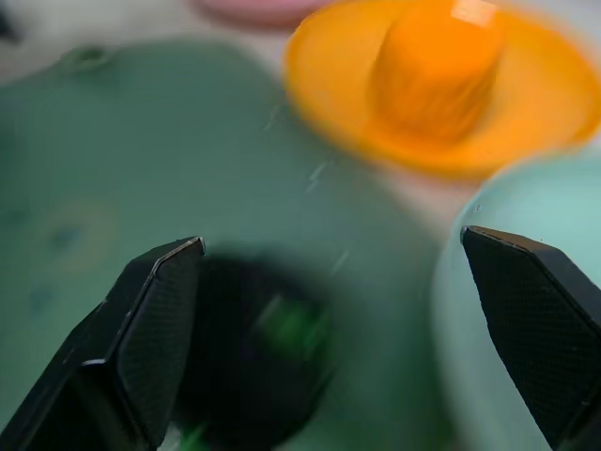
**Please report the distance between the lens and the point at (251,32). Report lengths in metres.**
0.289 metres

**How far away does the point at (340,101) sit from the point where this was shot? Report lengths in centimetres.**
23.2 centimetres

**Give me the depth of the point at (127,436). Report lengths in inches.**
2.4 inches

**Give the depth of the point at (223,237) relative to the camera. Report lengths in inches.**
6.9 inches

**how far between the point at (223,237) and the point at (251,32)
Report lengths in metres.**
0.193 metres

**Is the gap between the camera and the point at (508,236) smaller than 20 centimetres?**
Yes

